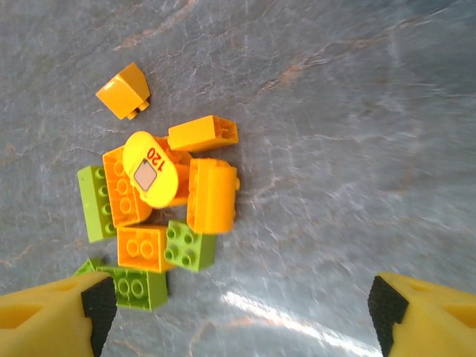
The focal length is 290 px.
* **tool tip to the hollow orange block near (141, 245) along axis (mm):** 113
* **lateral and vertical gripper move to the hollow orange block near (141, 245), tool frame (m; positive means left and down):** [0.08, 0.08]
